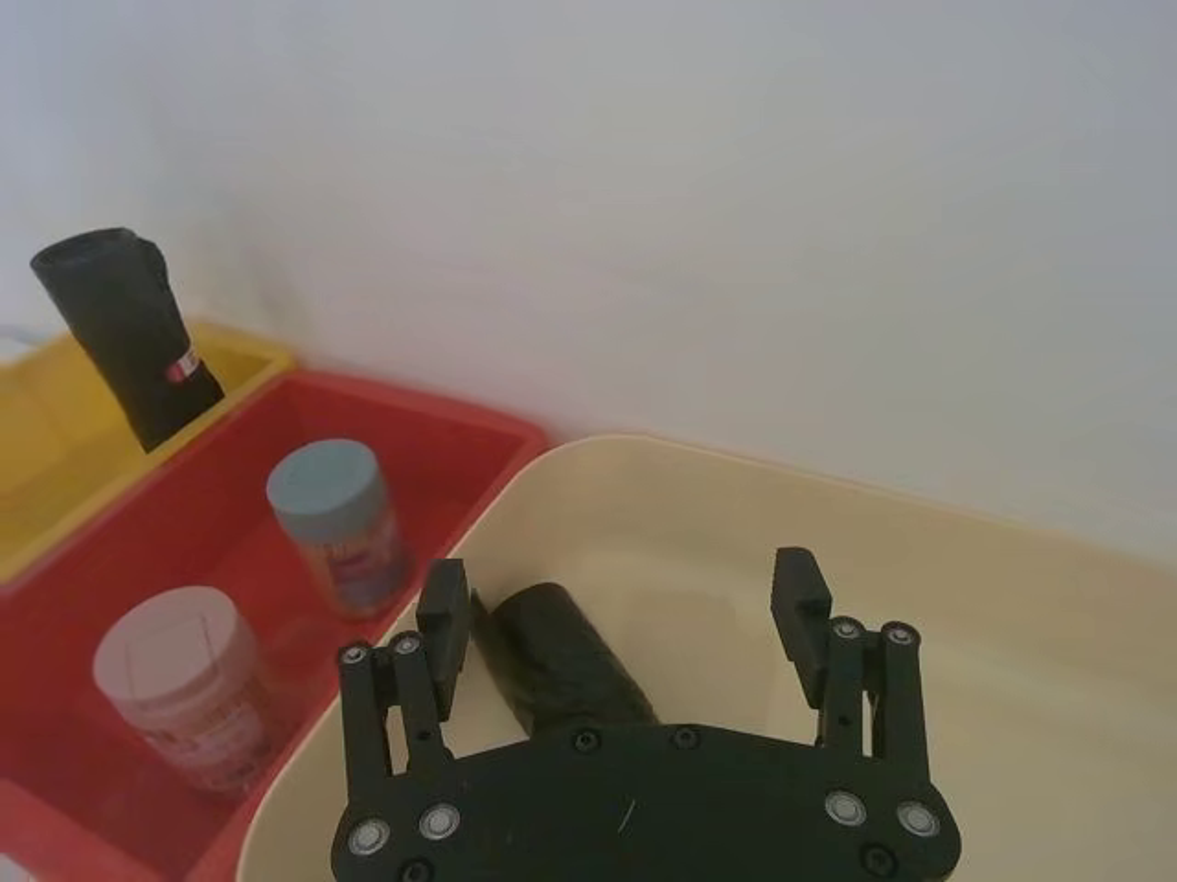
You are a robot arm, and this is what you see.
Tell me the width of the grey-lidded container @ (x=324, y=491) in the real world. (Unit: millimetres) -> It measures about 43 mm.
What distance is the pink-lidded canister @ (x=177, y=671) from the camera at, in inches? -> It's 9.8 in away.
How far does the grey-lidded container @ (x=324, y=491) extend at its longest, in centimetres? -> It's 8.8 cm long.
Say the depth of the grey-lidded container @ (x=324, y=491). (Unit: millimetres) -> The grey-lidded container @ (x=324, y=491) sits about 317 mm away.
